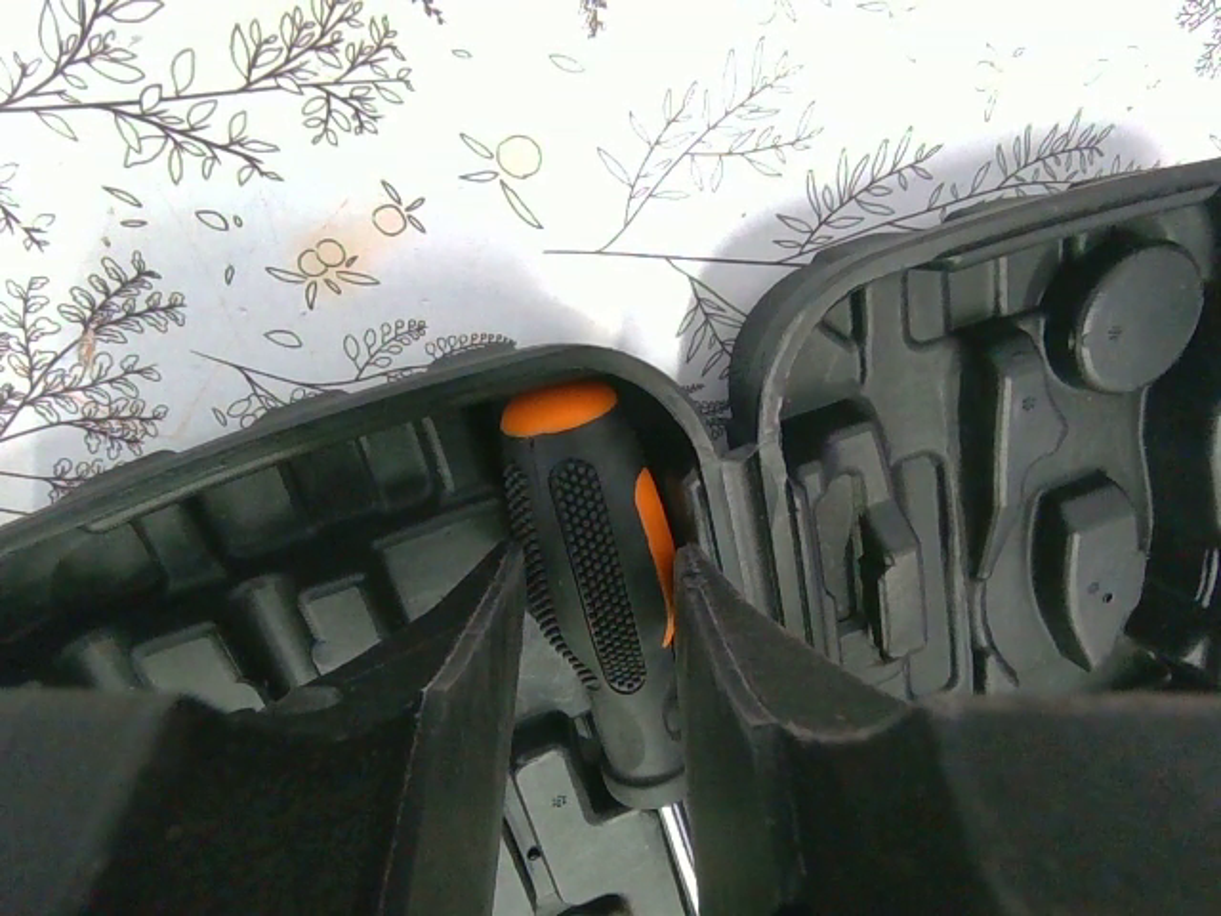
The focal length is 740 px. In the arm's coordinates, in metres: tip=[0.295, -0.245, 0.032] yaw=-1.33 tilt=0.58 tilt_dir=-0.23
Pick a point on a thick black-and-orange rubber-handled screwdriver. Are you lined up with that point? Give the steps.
Thick black-and-orange rubber-handled screwdriver: pixel (586, 514)
Going straight down, the gripper lands at: (595, 561)
Gap right in the image ≈ -0.003 m
Gap up in the image ≈ 0.012 m
Image right, in the arm's axes = (cos(yaw), sin(yaw)) = (cos(-1.33), sin(-1.33)) = (0.238, -0.971)
Image up, in the arm's axes = (-sin(yaw), cos(yaw)) = (0.971, 0.238)
Move = gap right · image right + gap up · image up = -0.003 · (0.238, -0.971) + 0.012 · (0.971, 0.238) = (0.011, 0.006) m
New position = tip + move = (0.295, -0.245) + (0.011, 0.006) = (0.306, -0.239) m
Length of the move = √(0.011² + 0.006²) = 0.013 m
Lined up (within 0.02 m)? 0.013 < 0.02, so yes
